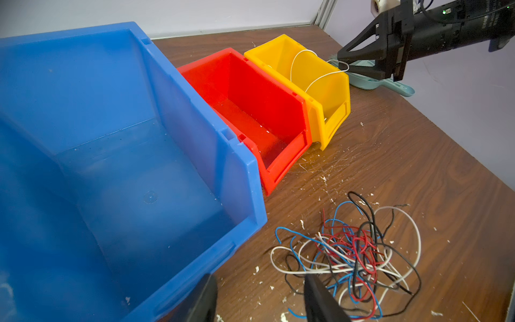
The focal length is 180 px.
* **Up/down (gripper camera) from the gripper's centerline to the red bin located at (256, 105):** up
* **the yellow bin located at (328, 96) relative to gripper (centimeters; positive means left and up and forward):** -13.5, 5.7, 30.9
* **camera-to-red bin located at (256, 105) distance (centimeters):** 30.1
* **L/R of the blue plastic bin located at (131, 195) w.r.t. gripper:** left
* **the red bin located at (256, 105) sideways distance from gripper (centimeters; count left as positive):** 0.2
